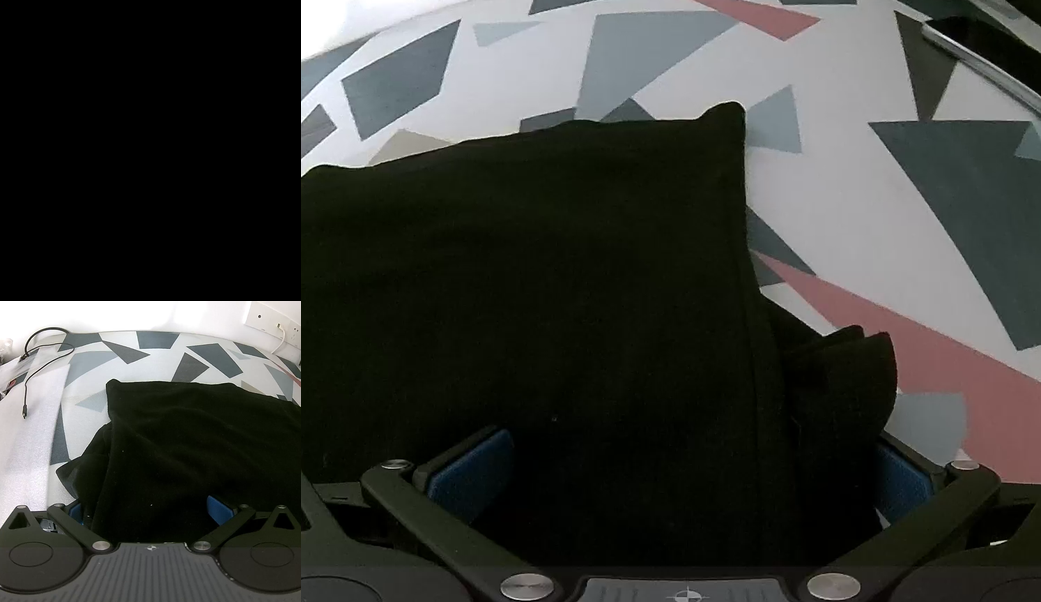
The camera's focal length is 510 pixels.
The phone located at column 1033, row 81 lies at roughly 256 mm from the camera.
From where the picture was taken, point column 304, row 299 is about 174 mm away.
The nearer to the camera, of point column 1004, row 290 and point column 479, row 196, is point column 1004, row 290.
